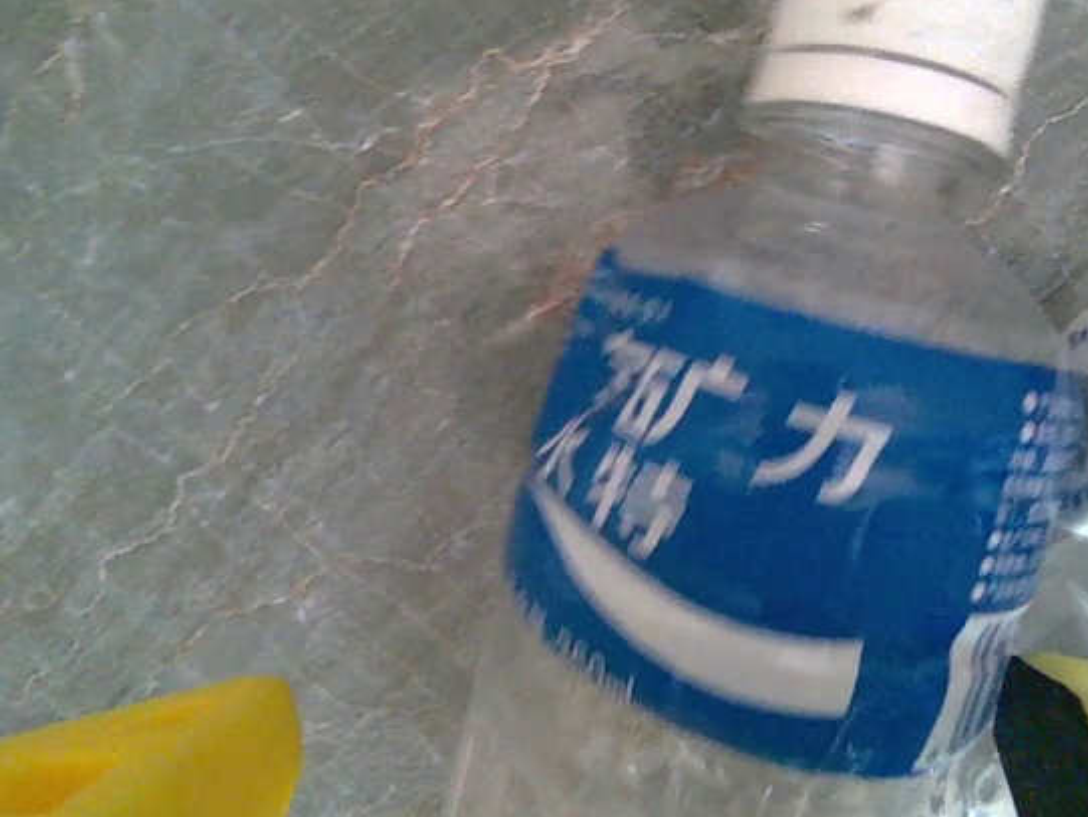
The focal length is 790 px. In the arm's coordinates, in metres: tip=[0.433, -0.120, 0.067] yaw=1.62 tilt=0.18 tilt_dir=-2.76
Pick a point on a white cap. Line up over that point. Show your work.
White cap: at (910, 15)
Where the gripper would land: (663, 513)
Error right in the image ~ 0.031 m
Error up in the image ~ 0.076 m
Image right, in the arm's axes = (cos(yaw), sin(yaw)) = (cos(1.62), sin(1.62)) = (-0.049, 0.999)
Image up, in the arm's axes = (-sin(yaw), cos(yaw)) = (-0.999, -0.049)
Move = error right * image right + error up * image up = 0.031 * (-0.049, 0.999) + 0.076 * (-0.999, -0.049) = (-0.077, 0.027) m
New position = tip + move = (0.433, -0.120) + (-0.077, 0.027) = (0.356, -0.093) m
Length of the move = sqrt((-0.077)**2 + 0.027**2) = 0.082 m
Lined up before moving (within 0.02 m)? 0.082 >= 0.02, so no
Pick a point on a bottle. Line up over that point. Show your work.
Bottle: at (807, 437)
Where the gripper would land: (663, 513)
Error right in the image ~ 0.017 m
Error up in the image ~ 0.035 m
Image right, in the arm's axes = (cos(yaw), sin(yaw)) = (cos(1.62), sin(1.62)) = (-0.049, 0.999)
Image up, in the arm's axes = (-sin(yaw), cos(yaw)) = (-0.999, -0.049)
Move = error right * image right + error up * image up = 0.017 * (-0.049, 0.999) + 0.035 * (-0.999, -0.049) = (-0.036, 0.015) m
New position = tip + move = (0.433, -0.120) + (-0.036, 0.015) = (0.397, -0.105) m
Length of the move = sqrt((-0.036)**2 + 0.015**2) = 0.039 m
Lined up before moving (within 0.02 m)? 0.039 >= 0.02, so no
